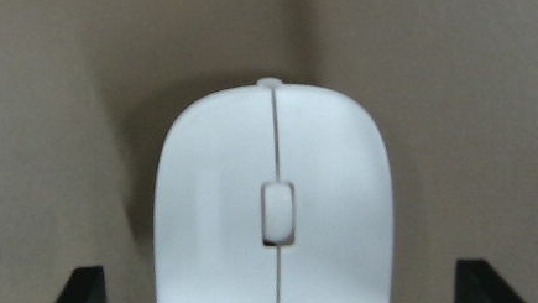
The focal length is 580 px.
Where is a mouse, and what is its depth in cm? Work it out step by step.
Pixel: (273, 194)
Edge pixels: (155, 221), (392, 221)
Apparent size = 392 - 155 = 237 px
Actual size ≈ 5.7 cm
Depth = focal length * actual size / apparent size = 580 * 5.7 / 237 = 13.9 cm
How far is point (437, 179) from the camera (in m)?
0.159
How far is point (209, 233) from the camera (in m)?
0.135
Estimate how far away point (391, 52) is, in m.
0.145
